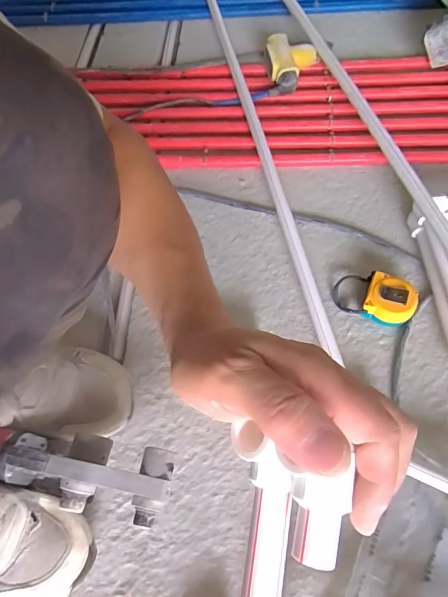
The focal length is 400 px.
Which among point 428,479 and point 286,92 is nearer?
point 428,479

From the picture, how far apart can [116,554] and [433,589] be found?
333mm

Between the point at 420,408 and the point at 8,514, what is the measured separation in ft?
1.554

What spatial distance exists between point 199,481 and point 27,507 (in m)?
0.185

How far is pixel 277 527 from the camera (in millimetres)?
209

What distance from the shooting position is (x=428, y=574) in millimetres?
412

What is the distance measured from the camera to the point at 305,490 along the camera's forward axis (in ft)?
0.622

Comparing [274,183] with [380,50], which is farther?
[380,50]

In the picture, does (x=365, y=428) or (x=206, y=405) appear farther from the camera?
(x=206, y=405)

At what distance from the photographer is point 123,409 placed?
1.553ft

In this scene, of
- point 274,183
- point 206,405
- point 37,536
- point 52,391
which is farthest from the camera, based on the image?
point 274,183

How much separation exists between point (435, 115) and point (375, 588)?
726mm

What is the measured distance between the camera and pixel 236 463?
0.479 metres

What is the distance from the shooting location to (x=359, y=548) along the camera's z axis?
424mm

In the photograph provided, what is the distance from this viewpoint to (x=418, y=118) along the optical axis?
705mm

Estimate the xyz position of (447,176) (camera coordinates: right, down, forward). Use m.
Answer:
(0.364, -0.199, 0.649)

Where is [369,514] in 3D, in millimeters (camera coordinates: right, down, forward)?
(67, 100, 184)

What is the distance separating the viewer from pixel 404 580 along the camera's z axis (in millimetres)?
412

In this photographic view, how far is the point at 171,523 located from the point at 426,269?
467 millimetres

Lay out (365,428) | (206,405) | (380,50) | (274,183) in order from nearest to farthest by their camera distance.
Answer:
(365,428) → (206,405) → (274,183) → (380,50)

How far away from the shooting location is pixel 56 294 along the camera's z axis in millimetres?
179

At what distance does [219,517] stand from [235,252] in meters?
0.354

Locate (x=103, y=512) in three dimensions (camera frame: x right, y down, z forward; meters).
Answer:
(-0.139, 0.248, 0.462)
